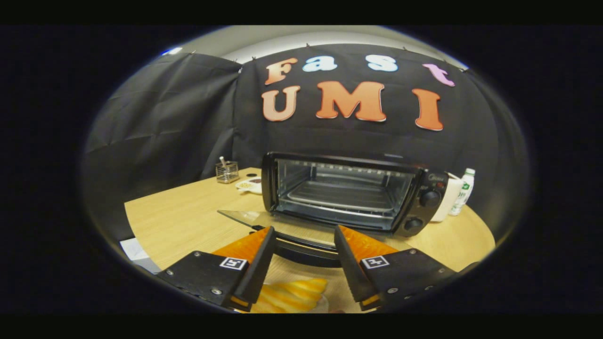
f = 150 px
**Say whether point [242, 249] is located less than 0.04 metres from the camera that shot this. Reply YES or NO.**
NO

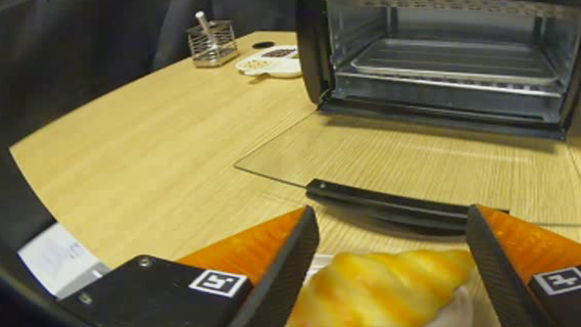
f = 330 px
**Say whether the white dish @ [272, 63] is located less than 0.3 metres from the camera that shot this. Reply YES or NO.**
NO

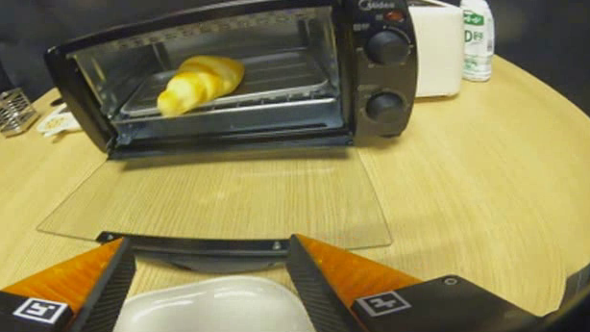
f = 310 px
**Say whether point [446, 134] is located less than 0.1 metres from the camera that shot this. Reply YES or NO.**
NO

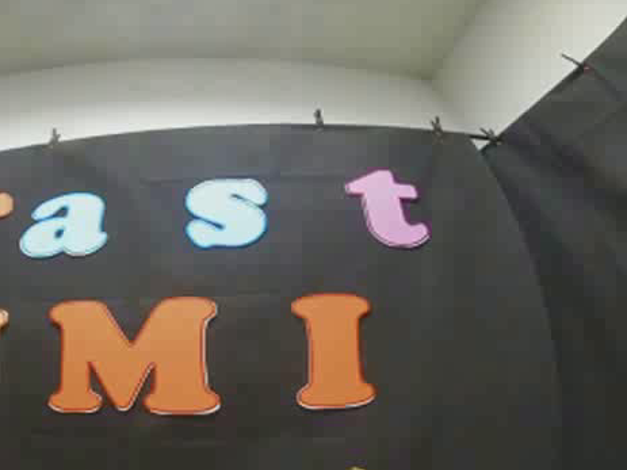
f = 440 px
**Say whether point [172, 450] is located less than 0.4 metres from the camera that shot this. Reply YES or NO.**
NO

